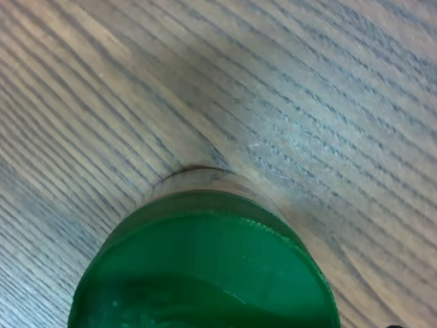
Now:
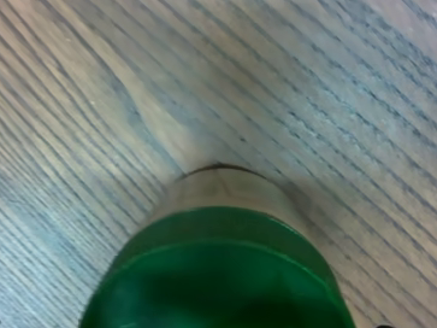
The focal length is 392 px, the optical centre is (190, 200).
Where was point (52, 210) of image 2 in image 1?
hidden
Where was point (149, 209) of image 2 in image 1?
hidden
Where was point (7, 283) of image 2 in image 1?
out of view
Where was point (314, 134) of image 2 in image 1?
[401, 184]
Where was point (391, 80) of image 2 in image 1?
out of view
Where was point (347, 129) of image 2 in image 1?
[430, 177]
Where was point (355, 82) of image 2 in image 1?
[434, 135]
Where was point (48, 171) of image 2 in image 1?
hidden
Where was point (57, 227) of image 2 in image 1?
hidden
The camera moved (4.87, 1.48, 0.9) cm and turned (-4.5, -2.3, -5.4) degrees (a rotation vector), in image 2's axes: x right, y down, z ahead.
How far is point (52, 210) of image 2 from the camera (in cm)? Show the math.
Match in image 1: hidden, so can't triangulate
Depth by eye ≈ 17.2 cm
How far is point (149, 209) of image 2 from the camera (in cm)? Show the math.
Match in image 1: hidden, so can't triangulate
Depth by eye ≈ 16.7 cm
